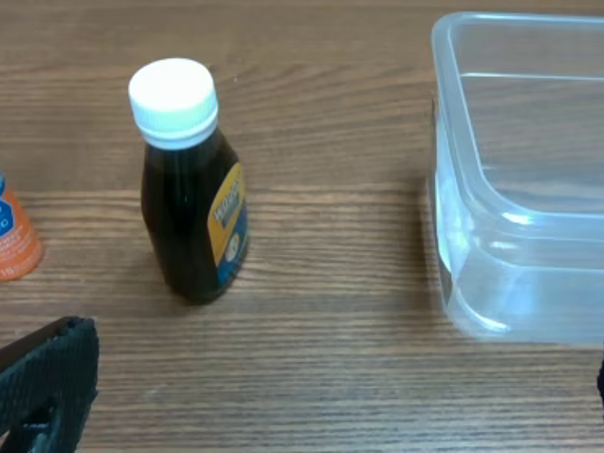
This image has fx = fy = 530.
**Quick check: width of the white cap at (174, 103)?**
2.8 cm

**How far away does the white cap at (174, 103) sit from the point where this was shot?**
Its depth is about 17.9 cm.

